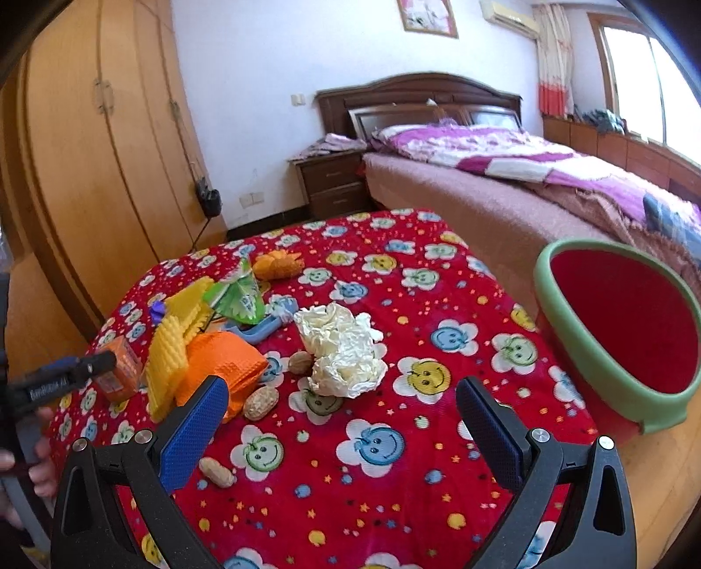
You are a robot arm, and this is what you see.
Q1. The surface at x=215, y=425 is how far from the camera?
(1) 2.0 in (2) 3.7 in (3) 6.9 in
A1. 2

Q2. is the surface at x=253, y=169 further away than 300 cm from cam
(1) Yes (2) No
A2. 2

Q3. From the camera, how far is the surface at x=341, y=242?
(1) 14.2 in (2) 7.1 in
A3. 1

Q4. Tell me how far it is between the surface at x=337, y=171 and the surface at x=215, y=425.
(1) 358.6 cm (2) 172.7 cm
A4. 2

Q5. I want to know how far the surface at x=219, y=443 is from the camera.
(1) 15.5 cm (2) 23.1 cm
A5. 1

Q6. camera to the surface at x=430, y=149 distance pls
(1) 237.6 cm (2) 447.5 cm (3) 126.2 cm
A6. 3

